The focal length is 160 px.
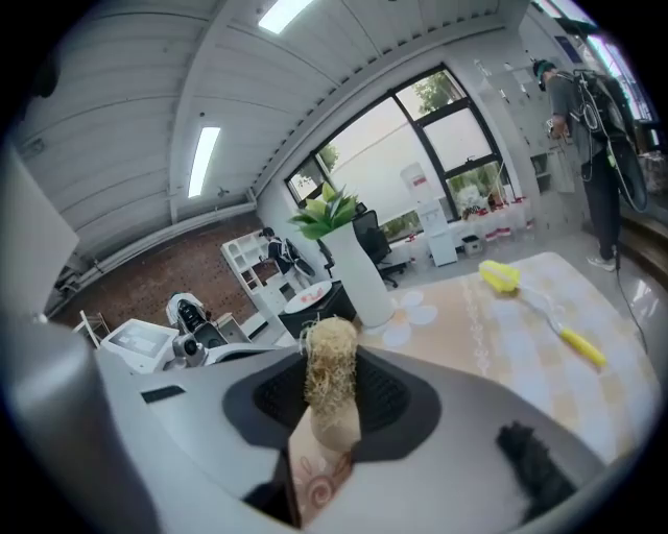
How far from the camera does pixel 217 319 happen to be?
250.3 cm

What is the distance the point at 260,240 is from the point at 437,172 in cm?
382.4

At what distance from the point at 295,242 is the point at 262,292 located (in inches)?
57.24

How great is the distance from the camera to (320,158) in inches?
107.07

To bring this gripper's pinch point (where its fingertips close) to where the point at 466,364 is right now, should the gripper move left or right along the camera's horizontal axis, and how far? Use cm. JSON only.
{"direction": "right", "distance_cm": 19.8}

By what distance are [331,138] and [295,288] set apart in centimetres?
303.5

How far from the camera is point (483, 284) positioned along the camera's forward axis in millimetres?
279

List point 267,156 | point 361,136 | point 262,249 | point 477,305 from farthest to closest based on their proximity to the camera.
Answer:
1. point 262,249
2. point 267,156
3. point 361,136
4. point 477,305

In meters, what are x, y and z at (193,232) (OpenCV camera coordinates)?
(-3.057, -0.782, 2.614)

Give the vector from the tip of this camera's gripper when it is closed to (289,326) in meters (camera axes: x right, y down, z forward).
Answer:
(-0.153, 0.143, 0.392)

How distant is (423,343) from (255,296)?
11.116 ft

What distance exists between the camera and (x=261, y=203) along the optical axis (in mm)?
3680

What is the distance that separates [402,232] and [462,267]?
1234 mm

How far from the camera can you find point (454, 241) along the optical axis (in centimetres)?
192.9

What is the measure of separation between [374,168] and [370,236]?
1.243 metres

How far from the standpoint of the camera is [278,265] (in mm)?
2924

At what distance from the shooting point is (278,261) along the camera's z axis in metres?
2.881

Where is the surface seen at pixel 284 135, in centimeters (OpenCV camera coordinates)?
(-94.6, -239.9, 223.5)

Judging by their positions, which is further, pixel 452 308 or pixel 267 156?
pixel 267 156

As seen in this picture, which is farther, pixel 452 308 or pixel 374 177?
pixel 374 177

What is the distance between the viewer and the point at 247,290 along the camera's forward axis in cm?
310.1

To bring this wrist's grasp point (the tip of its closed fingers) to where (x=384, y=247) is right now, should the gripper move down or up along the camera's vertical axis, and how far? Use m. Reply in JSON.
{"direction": "up", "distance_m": 0.360}

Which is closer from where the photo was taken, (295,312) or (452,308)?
(452,308)

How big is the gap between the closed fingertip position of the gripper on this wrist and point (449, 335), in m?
0.253

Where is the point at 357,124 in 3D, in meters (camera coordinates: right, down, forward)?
(0.349, -2.492, 2.139)

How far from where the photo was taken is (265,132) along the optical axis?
194.8cm

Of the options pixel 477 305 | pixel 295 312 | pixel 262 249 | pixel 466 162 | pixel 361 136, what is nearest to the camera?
pixel 477 305
